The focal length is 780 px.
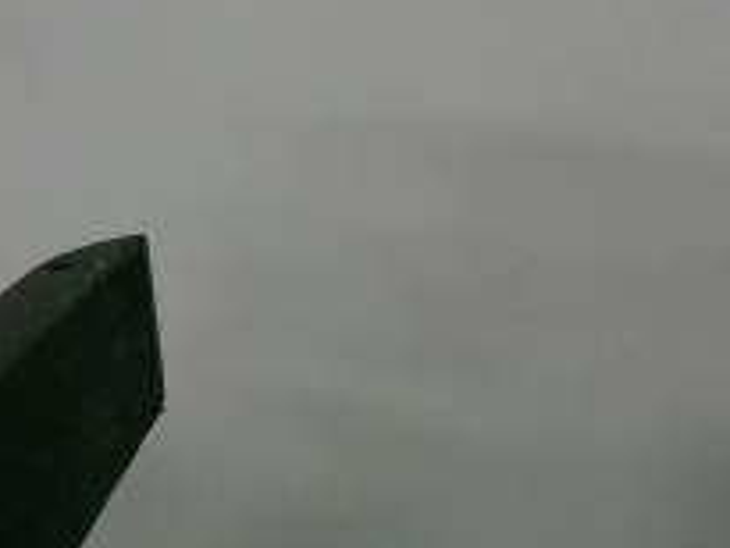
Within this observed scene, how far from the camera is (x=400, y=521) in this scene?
11.2 cm

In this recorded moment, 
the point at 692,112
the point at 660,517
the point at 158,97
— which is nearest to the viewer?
the point at 660,517

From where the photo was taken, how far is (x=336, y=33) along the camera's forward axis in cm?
17.6

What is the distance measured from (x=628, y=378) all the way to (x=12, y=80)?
14.8cm

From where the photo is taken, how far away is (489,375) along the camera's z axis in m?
0.12

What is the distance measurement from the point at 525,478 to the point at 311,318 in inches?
1.74

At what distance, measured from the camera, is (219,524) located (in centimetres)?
11.6

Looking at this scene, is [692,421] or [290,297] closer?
[692,421]

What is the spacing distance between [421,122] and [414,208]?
2.3cm

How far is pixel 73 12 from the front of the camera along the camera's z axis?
19.2 centimetres

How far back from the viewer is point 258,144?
15.9 cm

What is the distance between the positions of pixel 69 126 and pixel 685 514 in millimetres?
140

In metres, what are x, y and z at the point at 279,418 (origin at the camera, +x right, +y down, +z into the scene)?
(-0.013, 0.022, 0.124)

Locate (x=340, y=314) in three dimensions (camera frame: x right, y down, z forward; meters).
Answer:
(-0.004, 0.007, 0.133)

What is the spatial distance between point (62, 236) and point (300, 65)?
6.1 centimetres

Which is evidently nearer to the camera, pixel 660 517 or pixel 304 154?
pixel 660 517

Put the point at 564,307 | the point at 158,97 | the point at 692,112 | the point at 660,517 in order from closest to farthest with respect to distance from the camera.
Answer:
the point at 660,517, the point at 564,307, the point at 692,112, the point at 158,97

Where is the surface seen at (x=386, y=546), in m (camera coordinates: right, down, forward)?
(0.003, 0.038, 0.111)

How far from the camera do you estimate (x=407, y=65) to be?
6.57 inches

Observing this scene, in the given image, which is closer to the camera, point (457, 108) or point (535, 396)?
point (535, 396)

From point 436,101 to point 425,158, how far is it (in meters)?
0.02

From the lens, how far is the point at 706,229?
0.13 meters

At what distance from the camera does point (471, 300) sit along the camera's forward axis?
0.430 feet
